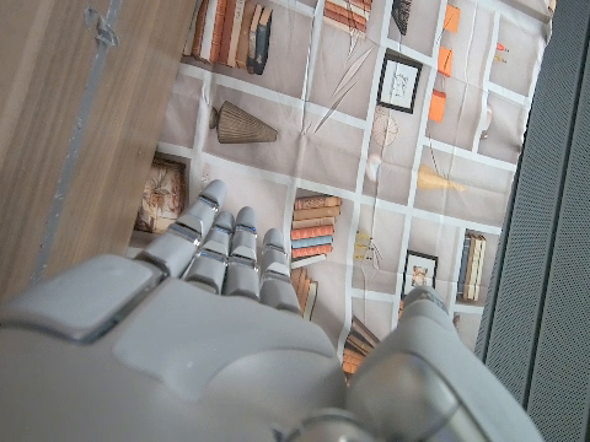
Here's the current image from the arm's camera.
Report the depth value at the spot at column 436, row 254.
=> 69.6cm
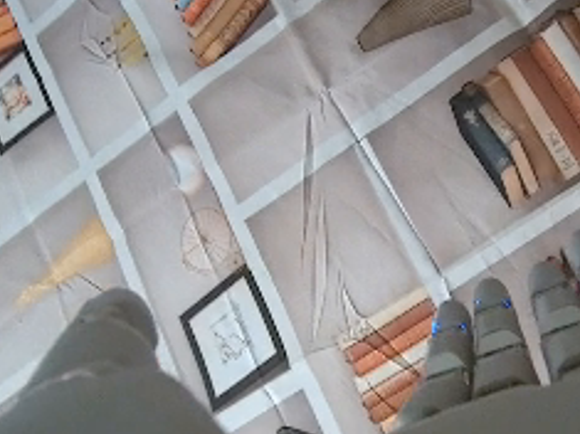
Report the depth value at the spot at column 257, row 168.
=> 61.6cm
